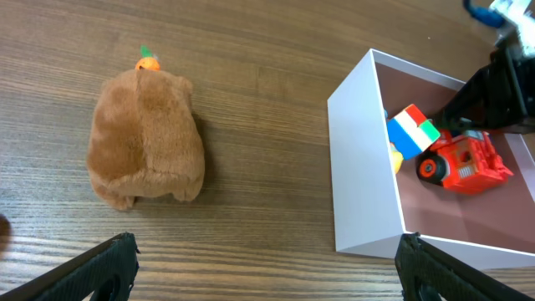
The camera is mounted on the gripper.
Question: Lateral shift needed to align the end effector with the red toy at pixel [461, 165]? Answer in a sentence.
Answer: Relative to the jaws, the side-to-side position of the red toy at pixel [461, 165] is 21.4 centimetres right.

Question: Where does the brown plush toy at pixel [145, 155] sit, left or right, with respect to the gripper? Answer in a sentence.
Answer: The lateral correction needed for the brown plush toy at pixel [145, 155] is to the left.

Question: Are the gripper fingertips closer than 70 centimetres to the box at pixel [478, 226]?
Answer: Yes.

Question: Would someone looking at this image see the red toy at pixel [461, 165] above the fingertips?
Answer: Yes.

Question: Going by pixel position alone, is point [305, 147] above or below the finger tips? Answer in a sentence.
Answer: In the image, point [305, 147] is above the finger tips.

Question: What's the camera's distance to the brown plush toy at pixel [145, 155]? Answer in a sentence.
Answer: From the viewpoint of this photo, the brown plush toy at pixel [145, 155] is 17.2 centimetres away.

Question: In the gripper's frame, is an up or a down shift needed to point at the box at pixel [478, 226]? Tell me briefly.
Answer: Move the gripper down.

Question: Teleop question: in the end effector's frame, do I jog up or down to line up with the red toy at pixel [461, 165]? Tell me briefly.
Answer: Move the gripper down.

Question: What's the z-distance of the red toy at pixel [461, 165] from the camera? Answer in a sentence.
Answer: The estimated depth of the red toy at pixel [461, 165] from the camera is 29.6 centimetres.

